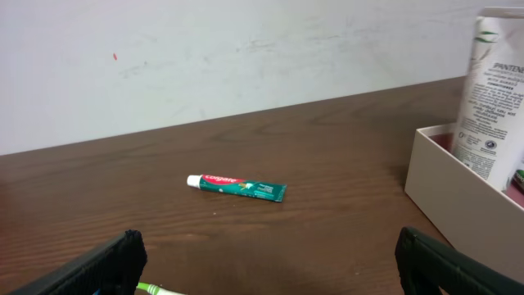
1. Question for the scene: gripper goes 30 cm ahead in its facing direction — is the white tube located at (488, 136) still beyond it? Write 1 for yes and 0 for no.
0
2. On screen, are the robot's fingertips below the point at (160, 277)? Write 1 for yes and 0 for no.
0
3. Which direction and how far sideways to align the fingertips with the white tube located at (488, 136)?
right: 18.7 cm
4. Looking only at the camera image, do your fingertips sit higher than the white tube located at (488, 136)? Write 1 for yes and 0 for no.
0
